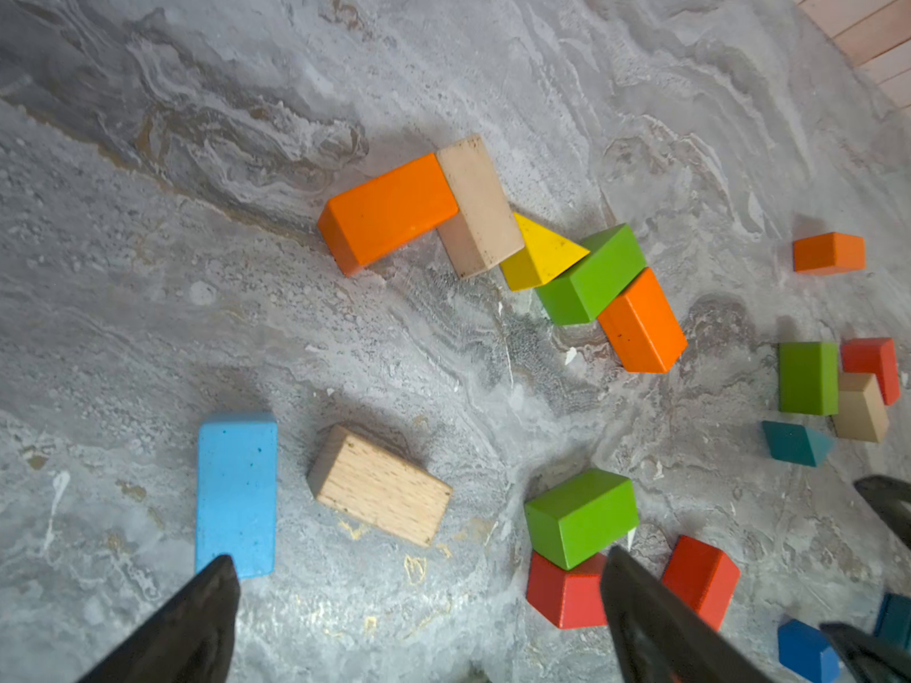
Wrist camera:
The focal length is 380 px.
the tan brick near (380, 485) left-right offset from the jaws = 1.7 cm left
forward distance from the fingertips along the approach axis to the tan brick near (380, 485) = 6.3 cm
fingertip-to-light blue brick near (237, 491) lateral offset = 7.0 cm left
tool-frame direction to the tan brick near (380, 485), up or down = down
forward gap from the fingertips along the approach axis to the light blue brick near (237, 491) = 4.6 cm
